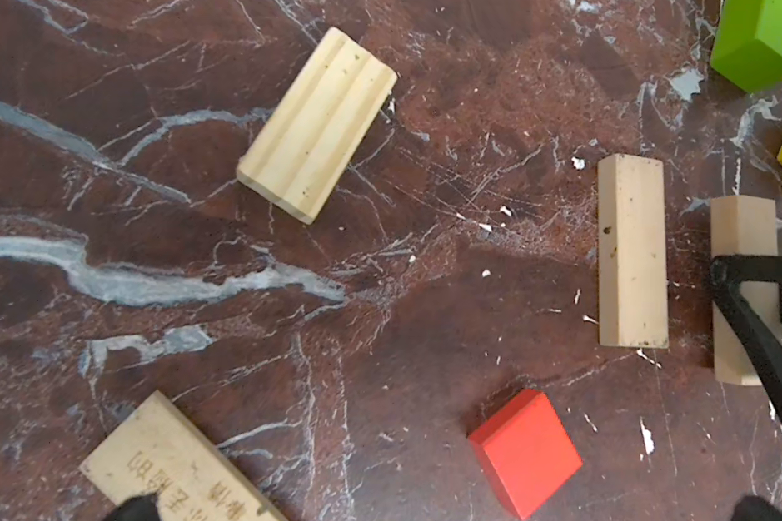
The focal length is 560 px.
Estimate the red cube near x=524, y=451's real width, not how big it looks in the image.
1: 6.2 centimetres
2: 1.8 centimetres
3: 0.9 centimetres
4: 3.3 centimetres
4: 3.3 centimetres
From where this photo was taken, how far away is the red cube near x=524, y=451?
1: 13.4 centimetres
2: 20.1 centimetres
2: 20.1 centimetres
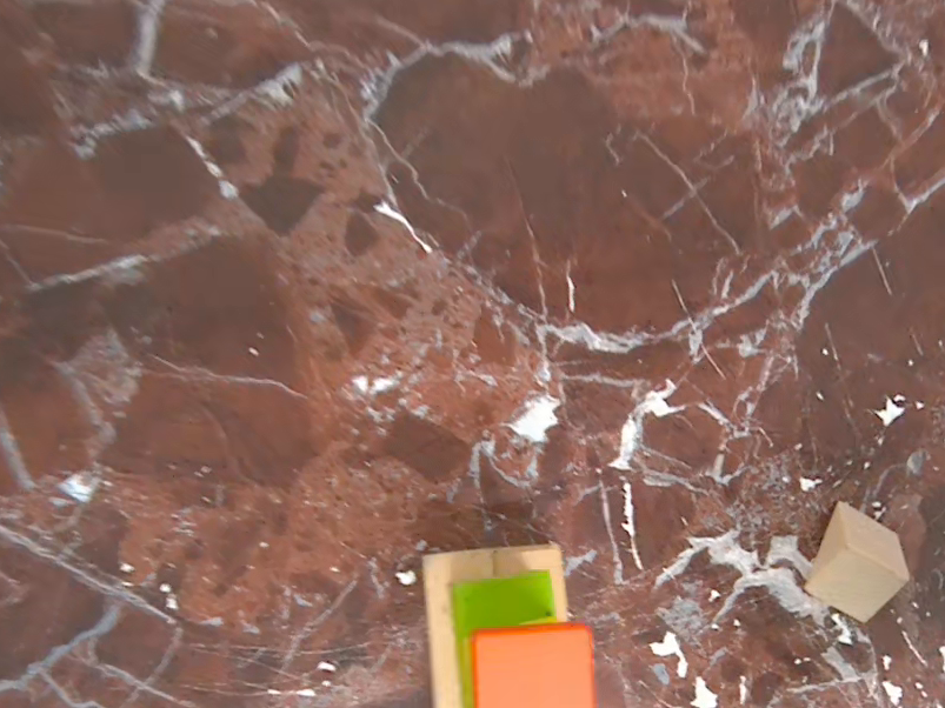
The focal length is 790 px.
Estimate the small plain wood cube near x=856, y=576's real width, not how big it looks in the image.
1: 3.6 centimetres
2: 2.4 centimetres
1: 3.6 centimetres
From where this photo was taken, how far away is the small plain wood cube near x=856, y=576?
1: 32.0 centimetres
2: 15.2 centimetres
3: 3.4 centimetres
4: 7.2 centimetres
1: 32.0 centimetres
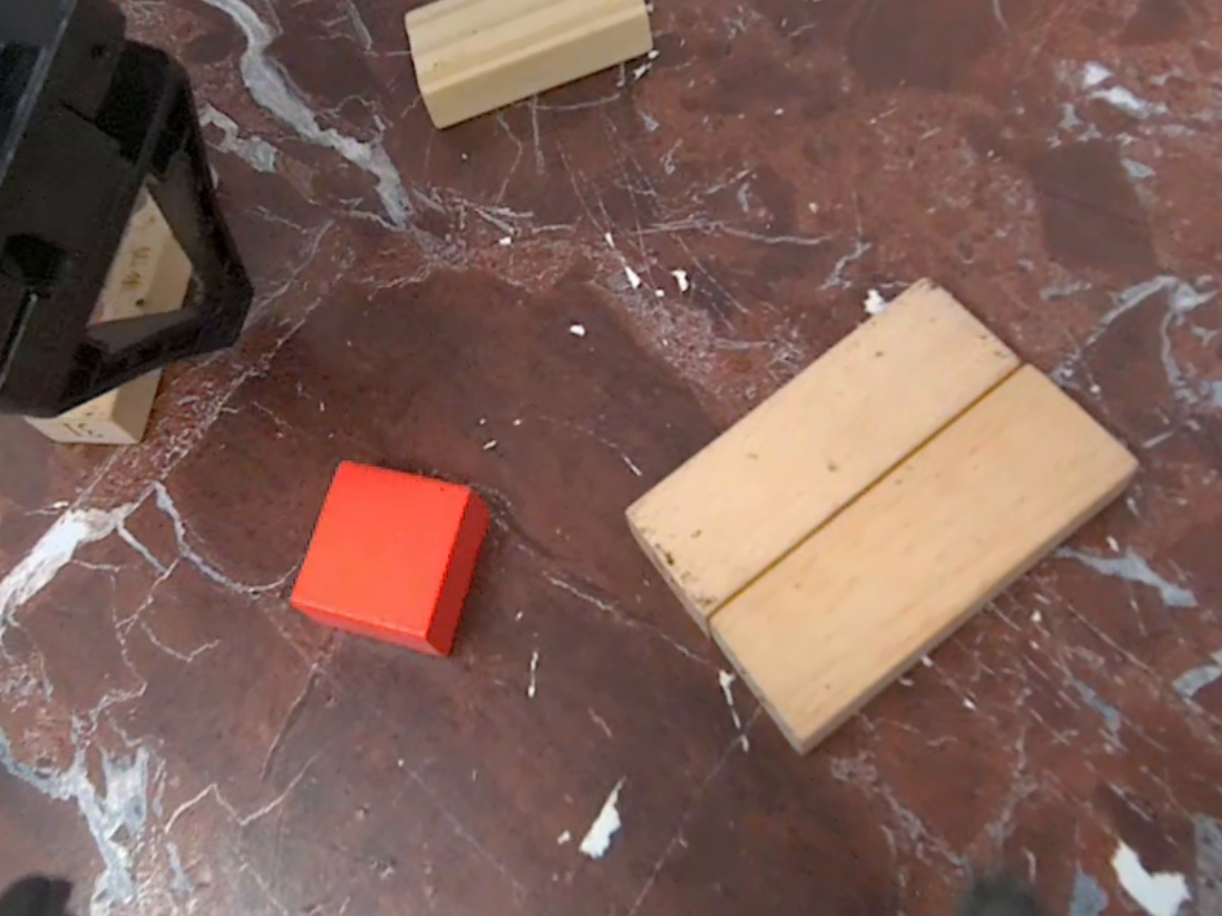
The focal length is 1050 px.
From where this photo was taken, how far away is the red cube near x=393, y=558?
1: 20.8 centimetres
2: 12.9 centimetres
1: 20.8 centimetres
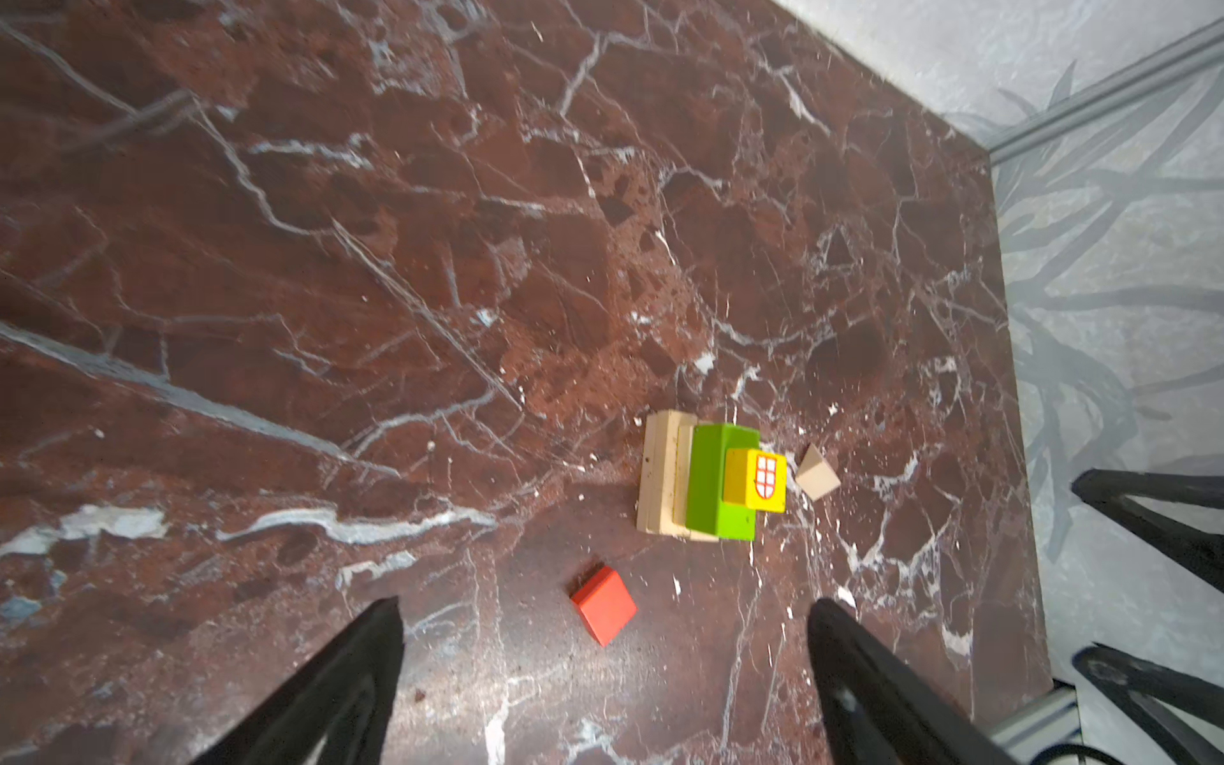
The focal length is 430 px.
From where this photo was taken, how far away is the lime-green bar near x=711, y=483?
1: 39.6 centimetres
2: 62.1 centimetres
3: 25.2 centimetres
3: 25.2 centimetres
